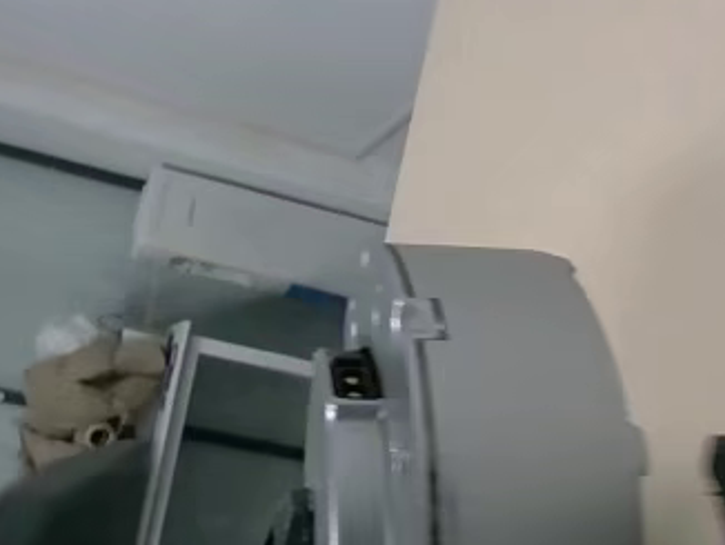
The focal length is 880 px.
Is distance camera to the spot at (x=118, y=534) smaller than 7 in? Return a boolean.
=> True
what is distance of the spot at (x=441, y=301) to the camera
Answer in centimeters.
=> ~9.5 cm.
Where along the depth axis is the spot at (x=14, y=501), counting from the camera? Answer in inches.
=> ~2.9 in.
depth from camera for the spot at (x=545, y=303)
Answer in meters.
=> ~0.098 m.
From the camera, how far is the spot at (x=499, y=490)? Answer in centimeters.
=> ~8.4 cm.
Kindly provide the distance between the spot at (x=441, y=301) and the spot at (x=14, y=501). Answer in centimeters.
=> ~4.7 cm.
